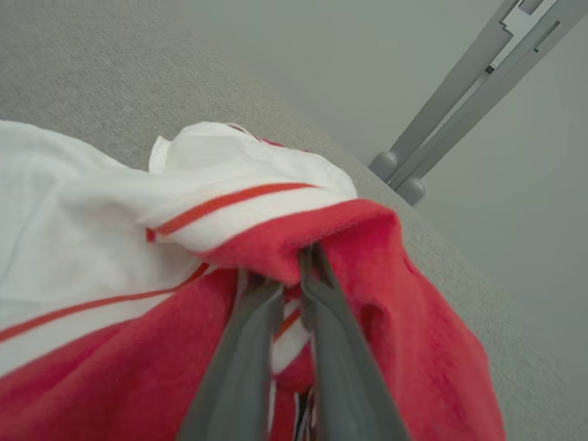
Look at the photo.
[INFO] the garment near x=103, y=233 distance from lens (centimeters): 11
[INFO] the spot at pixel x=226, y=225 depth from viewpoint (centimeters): 8
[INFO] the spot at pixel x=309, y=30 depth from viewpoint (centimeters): 54
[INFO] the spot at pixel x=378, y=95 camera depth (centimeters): 52
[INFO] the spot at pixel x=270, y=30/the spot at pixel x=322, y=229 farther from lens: spot at pixel x=270, y=30
